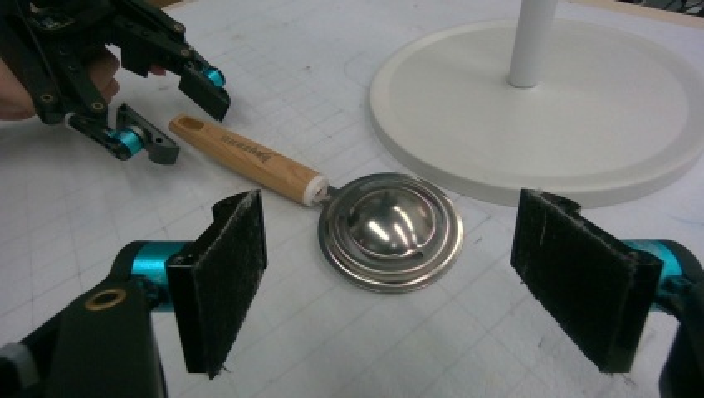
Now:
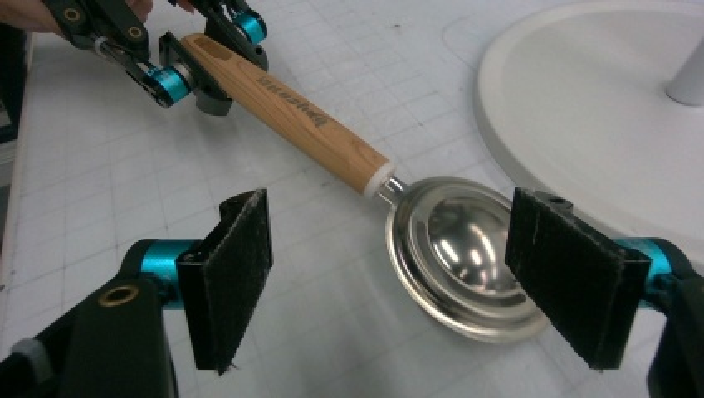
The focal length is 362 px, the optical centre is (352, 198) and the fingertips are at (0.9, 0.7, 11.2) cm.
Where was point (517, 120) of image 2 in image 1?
[401, 119]
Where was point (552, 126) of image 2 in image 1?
[429, 120]
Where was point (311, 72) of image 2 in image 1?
[238, 113]
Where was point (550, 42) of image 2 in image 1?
[424, 59]
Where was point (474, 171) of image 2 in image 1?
[373, 163]
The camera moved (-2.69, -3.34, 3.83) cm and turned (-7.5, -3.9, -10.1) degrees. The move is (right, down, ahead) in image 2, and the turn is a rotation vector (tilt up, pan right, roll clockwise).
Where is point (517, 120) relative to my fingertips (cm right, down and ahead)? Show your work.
In image 1: (401, 119)
Lens distortion: small
Without the rotation = (401, 119) rotated by (7.5, 3.9, 10.1) degrees = (447, 79)
Parallax in x = 447 - 517 = -70 px
Pixels from centre = 447 - 352 = 95 px
Depth = (focal length * move right - pixels from centre * move ahead) / parallax = (362 * (-2.69) - 95 * 3.83) / (-70) = (-973.78 - 363.85) / (-70) = -1337.63 / (-70) = 19.1 cm
Right of the camera = (x - centre x) * depth / focal length = (517 - 352) * 19.1 / 362 = 8.7 cm
Down from the camera = (y - centre y) * depth / focal length = (120 - 198) * 19.1 / 362 = -4.1 cm
Offset = (right, down, depth) - fingertips = (8.7, -4.1, 19.1) - (0.9, 0.7, 11.2) = (7.8, -4.8, 7.9) cm
Would closing now pinch that exact spot? no
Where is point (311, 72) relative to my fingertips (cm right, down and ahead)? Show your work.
In image 1: (238, 113)
Lens distortion: small
Without the rotation = (238, 113) rotated by (7.5, 3.9, 10.1) degrees = (281, 46)
Parallax in x = 281 - 311 = -30 px
Pixels from centre = 281 - 352 = -71 px
Depth = (focal length * move right - pixels from centre * move ahead) / parallax = (362 * (-2.69) - (-71) * 3.83) / (-30) = (-973.78 - (-271.93)) / (-30) = -701.85 / (-30) = 23.4 cm
Right of the camera = (x - centre x) * depth / focal length = (311 - 352) * 23.4 / 362 = -2.7 cm
Down from the camera = (y - centre y) * depth / focal length = (72 - 198) * 23.4 / 362 = -8.1 cm
Offset = (right, down, depth) - fingertips = (-2.7, -8.1, 23.4) - (0.9, 0.7, 11.2) = (-3.6, -8.8, 12.2) cm
Would closing now pinch that exact spot? no
